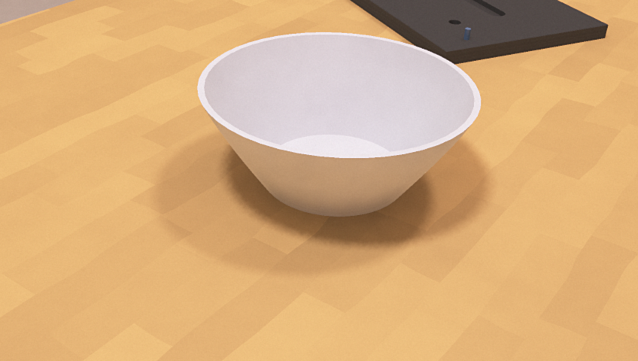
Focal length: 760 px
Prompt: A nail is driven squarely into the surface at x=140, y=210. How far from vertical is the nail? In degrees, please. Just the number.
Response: 0

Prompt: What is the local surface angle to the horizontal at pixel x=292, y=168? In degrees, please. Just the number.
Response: 61

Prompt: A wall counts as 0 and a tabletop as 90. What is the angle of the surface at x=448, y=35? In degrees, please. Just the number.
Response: 90

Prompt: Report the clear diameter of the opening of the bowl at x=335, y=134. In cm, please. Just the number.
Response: 14.3

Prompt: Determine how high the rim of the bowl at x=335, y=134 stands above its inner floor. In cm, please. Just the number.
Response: 5.3

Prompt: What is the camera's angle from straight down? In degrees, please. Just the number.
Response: 57

